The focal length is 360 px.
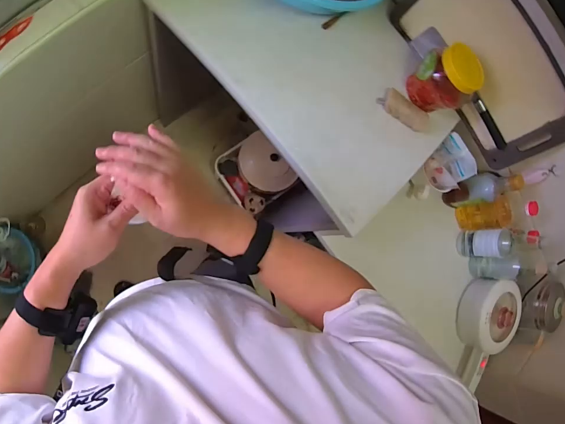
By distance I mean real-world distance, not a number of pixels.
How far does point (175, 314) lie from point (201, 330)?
48mm

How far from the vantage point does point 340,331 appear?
367 millimetres

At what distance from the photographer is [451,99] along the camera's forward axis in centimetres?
60.3

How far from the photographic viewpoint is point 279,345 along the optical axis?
31.6 cm

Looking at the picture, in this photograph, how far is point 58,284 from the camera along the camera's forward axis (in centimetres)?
32.5

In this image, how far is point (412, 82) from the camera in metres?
0.656

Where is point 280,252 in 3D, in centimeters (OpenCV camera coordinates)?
(-0.1, 4.6, 41.2)

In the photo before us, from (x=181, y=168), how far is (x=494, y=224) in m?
0.730

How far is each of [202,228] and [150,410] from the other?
0.202m

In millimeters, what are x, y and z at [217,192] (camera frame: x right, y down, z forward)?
(-245, -73, 1336)

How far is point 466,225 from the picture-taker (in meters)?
0.839

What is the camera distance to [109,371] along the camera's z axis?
0.299 metres

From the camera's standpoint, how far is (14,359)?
0.276 metres

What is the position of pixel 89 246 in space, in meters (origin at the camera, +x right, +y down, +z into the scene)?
(-0.199, 0.037, 0.335)

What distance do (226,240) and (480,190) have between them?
24.11 inches

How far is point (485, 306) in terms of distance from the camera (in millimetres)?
753

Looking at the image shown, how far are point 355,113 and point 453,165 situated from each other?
0.288 metres
